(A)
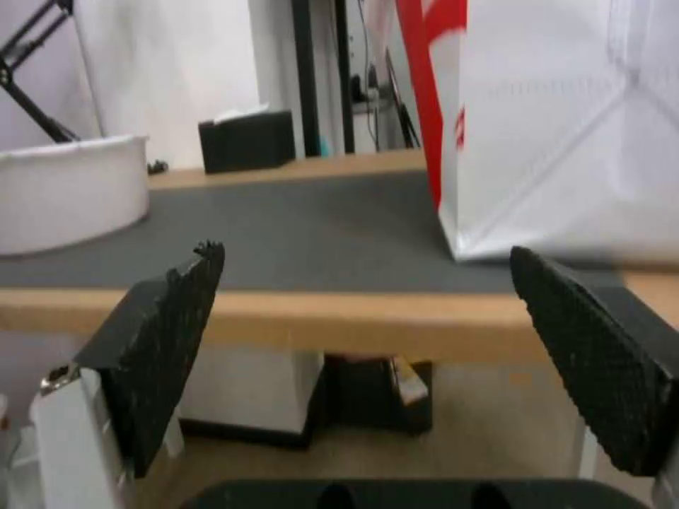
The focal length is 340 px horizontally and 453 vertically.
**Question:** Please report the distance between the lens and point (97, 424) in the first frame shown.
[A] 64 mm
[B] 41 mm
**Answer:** A

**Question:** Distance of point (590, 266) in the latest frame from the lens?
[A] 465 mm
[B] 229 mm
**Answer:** B

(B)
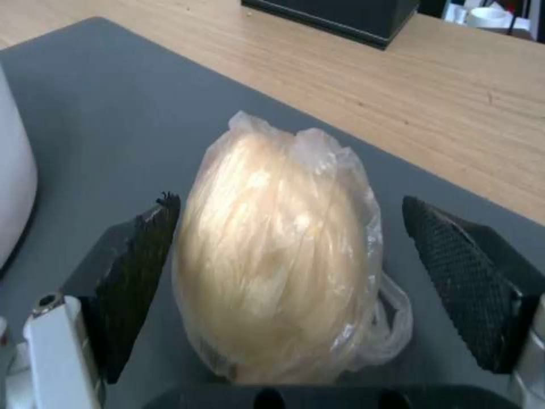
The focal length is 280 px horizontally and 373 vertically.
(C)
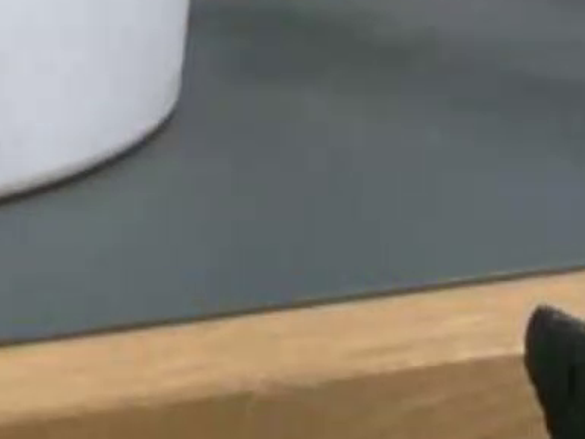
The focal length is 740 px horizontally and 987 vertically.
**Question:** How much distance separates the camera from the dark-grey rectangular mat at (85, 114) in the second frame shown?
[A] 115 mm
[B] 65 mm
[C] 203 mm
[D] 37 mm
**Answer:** C

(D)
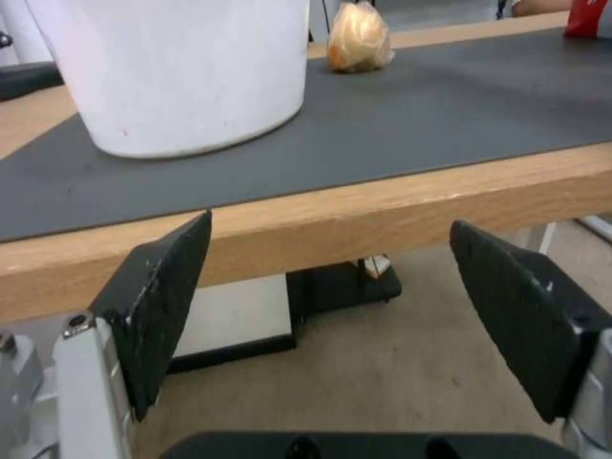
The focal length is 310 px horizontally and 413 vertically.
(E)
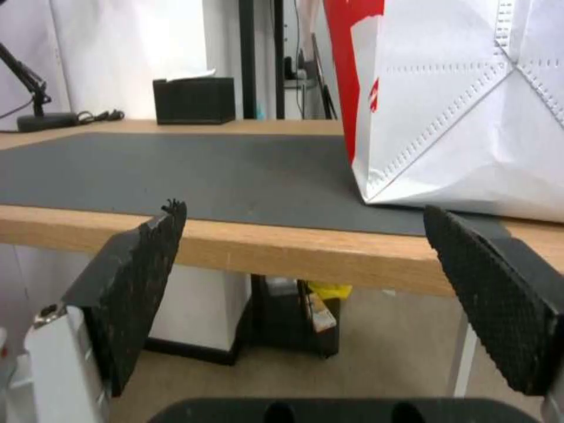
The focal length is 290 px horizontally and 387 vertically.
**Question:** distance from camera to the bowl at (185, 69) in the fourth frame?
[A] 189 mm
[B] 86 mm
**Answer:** A

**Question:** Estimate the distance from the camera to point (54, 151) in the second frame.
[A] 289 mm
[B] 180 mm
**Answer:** B

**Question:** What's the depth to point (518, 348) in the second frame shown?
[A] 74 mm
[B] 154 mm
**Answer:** A

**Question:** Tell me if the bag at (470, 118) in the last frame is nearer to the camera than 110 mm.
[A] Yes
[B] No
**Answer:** B

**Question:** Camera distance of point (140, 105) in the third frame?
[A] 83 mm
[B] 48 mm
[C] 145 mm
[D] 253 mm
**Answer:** D

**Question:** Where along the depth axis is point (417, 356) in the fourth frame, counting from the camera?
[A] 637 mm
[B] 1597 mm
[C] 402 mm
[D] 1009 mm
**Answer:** D

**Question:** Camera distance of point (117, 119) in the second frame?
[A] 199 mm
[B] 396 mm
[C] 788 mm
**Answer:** A

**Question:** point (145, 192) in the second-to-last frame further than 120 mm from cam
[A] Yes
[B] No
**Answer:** A

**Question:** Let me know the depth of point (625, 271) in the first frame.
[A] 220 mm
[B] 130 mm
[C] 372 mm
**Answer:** A

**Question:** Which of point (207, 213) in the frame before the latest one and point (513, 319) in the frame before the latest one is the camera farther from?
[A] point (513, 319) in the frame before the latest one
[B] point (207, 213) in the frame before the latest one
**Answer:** B

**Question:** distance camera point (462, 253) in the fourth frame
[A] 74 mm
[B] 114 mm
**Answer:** B

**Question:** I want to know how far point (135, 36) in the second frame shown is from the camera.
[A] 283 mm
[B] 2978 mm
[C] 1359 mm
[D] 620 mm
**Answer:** A

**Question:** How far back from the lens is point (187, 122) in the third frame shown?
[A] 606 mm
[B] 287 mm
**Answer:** B

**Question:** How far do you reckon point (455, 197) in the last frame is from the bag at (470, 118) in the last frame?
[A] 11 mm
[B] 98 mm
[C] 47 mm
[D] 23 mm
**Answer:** C

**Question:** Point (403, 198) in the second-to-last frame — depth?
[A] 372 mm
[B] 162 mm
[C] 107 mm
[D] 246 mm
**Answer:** B

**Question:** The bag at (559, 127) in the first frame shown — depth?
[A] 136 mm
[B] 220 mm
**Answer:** B

